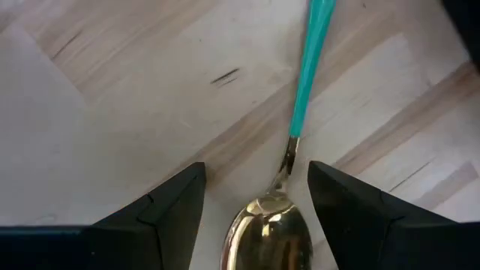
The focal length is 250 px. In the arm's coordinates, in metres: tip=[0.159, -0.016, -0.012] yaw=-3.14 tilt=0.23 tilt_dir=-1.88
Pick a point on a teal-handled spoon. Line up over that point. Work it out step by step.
Teal-handled spoon: at (288, 172)
Where the gripper would land: (261, 172)
Gap right in the image: about 0.013 m
Gap up in the image: about 0.000 m
Image right, in the arm's axes = (cos(yaw), sin(yaw)) = (cos(-3.14), sin(-3.14)) = (-1.000, -0.002)
Image up, in the arm's axes = (-sin(yaw), cos(yaw)) = (0.002, -1.000)
Move = gap right * image right + gap up * image up = 0.013 * (-1.000, -0.002) + 0.000 * (0.002, -1.000) = (-0.013, 0.000) m
New position = tip + move = (0.159, -0.016) + (-0.013, 0.000) = (0.146, -0.016) m
Distance to move = sqrt((-0.013)^2 + 0.000^2) = 0.013 m
Lined up to begin with (within 0.02 m)? 0.013 < 0.02, so yes
